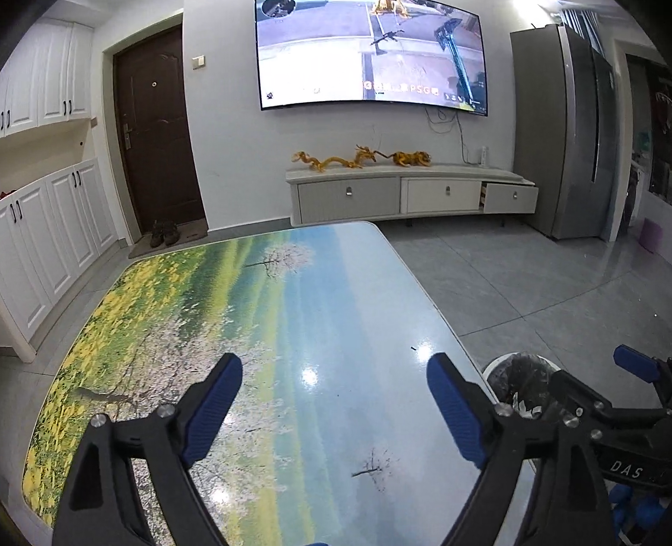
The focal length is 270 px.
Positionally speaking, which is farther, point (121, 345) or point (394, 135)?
point (394, 135)

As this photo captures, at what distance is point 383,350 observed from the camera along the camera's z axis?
26.6cm

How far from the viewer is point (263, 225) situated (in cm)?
171.2

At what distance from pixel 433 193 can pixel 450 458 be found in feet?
5.13

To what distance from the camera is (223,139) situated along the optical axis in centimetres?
138.4

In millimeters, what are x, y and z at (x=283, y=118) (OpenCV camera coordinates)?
(-314, -932, 1381)

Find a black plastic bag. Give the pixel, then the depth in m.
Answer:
(522, 380), 0.432 m

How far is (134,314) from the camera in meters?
0.34

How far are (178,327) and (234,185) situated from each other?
147.0 centimetres

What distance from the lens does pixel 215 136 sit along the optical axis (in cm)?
136.6

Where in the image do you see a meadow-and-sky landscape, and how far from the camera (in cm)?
(200, 293), 37.5 cm

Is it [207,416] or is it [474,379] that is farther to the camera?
[474,379]

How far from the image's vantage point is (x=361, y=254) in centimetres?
44.2

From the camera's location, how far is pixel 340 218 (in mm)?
1489

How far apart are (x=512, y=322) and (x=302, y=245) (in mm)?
900

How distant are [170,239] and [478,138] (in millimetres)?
2496

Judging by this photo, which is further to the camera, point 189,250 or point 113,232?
point 113,232

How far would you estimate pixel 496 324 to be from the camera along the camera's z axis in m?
0.88

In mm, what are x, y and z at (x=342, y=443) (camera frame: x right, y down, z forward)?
(5, 137, 181)
